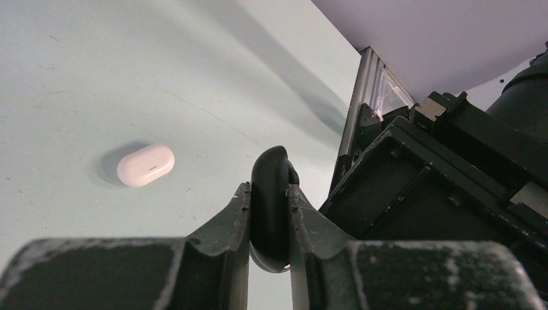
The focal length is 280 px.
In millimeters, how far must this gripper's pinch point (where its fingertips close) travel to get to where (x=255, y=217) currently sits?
53

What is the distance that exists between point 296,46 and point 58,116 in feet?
1.455

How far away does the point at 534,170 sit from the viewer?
0.094 m

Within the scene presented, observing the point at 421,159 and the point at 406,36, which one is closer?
the point at 421,159

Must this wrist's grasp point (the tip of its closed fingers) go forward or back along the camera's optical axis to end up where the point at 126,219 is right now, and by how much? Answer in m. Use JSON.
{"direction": "forward", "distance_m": 0.169}

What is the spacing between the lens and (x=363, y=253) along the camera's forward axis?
3.3 centimetres

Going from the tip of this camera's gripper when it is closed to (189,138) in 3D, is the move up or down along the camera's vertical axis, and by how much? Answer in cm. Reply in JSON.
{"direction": "up", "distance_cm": 4.3}

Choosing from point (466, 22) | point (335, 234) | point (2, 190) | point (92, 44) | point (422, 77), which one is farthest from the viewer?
point (422, 77)

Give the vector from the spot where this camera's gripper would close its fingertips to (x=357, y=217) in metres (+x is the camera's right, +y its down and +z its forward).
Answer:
(0.040, 0.010, -0.017)

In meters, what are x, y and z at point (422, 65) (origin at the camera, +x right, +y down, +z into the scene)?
(0.415, -0.255, 0.783)

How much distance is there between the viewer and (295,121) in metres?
0.529

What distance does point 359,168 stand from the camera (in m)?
0.131

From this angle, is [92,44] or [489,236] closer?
[489,236]

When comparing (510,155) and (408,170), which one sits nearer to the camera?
(510,155)

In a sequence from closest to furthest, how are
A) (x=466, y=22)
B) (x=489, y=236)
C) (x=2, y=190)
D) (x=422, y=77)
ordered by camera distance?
(x=489, y=236)
(x=2, y=190)
(x=466, y=22)
(x=422, y=77)

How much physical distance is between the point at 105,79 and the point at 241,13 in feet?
0.923

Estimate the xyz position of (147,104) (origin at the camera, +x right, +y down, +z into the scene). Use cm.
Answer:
(-17.1, -6.8, 36.6)

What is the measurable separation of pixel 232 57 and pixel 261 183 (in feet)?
1.277

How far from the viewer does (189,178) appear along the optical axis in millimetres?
376

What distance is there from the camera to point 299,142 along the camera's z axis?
52.4cm

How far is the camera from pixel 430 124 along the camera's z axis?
108 millimetres

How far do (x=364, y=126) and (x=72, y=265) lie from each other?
0.656m

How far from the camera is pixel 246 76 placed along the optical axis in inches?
19.05

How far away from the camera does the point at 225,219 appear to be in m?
0.094

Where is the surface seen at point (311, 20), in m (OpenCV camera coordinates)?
(0.082, -0.316, 0.648)

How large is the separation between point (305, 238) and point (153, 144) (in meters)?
0.328

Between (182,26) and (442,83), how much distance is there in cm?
74.3
